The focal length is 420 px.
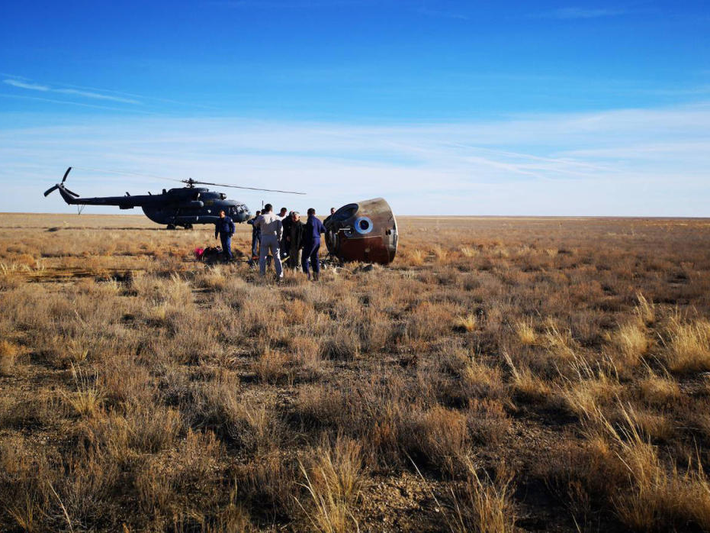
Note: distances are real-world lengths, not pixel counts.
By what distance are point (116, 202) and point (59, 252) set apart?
15.4 m

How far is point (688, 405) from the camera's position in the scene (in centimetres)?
457

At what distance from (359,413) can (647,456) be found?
2.41 metres

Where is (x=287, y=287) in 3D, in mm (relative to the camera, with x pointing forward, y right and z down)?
(11911, -1885, 591)

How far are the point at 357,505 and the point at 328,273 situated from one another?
36.9 feet

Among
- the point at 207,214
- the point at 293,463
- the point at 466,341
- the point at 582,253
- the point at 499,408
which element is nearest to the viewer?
the point at 293,463

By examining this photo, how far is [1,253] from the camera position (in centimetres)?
1973

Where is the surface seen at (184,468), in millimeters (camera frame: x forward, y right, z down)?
(3423, -1372, 1628)

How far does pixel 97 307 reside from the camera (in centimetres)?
876

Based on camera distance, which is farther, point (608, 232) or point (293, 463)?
point (608, 232)

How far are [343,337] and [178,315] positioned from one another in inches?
139

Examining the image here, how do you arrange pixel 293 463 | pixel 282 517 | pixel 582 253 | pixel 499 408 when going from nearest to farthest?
1. pixel 282 517
2. pixel 293 463
3. pixel 499 408
4. pixel 582 253

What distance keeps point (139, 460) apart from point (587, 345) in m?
6.70

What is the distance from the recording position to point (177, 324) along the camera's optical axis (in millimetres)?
7641

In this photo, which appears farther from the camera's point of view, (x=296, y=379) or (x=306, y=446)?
(x=296, y=379)

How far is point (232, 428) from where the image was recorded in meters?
4.11

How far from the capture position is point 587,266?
1726 cm

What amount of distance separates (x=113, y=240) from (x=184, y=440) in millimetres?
28562

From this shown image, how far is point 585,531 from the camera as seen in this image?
2798 millimetres

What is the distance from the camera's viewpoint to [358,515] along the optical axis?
2968 millimetres

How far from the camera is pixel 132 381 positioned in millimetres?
4858

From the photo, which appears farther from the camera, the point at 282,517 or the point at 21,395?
the point at 21,395

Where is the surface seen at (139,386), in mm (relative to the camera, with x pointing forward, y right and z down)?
(4874, -2469, 1371)
